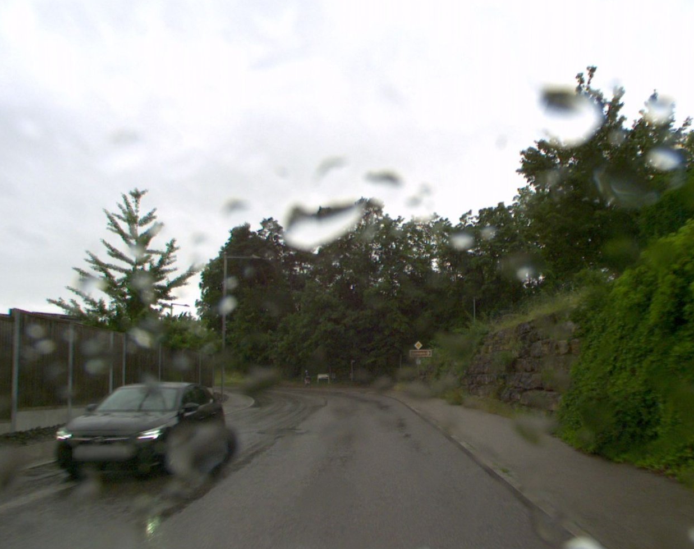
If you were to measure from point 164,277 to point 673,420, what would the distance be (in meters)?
22.1

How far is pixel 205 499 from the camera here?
645 cm

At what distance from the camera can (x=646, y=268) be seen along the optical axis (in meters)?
9.40

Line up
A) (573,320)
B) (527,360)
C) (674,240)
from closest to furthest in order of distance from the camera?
1. (674,240)
2. (573,320)
3. (527,360)

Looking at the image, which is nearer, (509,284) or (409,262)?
(509,284)

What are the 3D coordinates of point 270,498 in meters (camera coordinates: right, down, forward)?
(-0.92, 2.67, 6.30)

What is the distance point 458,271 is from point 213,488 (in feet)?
180

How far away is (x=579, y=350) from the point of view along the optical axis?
40.0 feet

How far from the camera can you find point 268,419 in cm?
1850

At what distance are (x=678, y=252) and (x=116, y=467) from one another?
9032 mm

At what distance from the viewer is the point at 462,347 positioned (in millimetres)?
28996

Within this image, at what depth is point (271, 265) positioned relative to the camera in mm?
72859

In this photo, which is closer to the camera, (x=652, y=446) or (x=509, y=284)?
(x=652, y=446)

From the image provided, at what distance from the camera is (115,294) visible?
24660 mm

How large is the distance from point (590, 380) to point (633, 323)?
1.62m

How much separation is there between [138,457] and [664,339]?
8402 millimetres

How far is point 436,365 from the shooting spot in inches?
1364

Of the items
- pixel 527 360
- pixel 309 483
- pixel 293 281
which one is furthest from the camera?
pixel 293 281

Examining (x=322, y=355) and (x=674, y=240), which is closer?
(x=674, y=240)

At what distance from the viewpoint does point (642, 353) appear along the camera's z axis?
866cm

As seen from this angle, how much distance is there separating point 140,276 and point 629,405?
22.7 m

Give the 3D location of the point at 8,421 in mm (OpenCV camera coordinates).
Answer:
(-8094, 3525, 13119)

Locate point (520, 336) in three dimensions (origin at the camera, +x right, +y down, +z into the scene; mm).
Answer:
(5949, 2089, 18167)
